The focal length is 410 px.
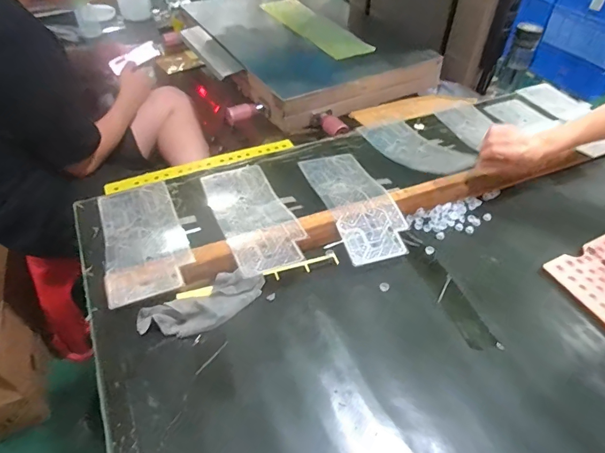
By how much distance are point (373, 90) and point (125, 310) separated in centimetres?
76.2

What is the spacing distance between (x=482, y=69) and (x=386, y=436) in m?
1.115

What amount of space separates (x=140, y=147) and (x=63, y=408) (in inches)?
31.63

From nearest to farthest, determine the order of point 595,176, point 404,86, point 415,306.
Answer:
point 415,306 < point 595,176 < point 404,86

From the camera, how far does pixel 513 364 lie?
0.530 meters

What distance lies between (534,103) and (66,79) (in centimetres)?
131.9

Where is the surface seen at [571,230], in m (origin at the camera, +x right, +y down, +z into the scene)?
(0.463, 0.007, 0.686)

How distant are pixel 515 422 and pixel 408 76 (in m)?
0.843

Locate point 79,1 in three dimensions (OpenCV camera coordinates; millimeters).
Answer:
(-844, -858, 1613)

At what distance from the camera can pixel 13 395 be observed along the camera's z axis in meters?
1.105

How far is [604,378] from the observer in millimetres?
521

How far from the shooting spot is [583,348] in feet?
1.794

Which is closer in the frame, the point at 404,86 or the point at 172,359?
the point at 172,359

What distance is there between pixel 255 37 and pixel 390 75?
47.4 cm

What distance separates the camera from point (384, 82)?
102.8 centimetres

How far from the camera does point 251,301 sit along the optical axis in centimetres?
59.1

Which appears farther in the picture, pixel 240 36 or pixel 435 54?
pixel 240 36

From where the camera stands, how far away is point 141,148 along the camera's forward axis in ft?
3.960

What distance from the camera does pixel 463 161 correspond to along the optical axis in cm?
79.2

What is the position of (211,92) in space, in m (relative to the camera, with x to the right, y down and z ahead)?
(-0.311, -0.462, 1.436)

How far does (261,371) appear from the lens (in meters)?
0.534

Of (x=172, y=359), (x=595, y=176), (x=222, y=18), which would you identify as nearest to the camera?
(x=172, y=359)

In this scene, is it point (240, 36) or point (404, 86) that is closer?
point (404, 86)
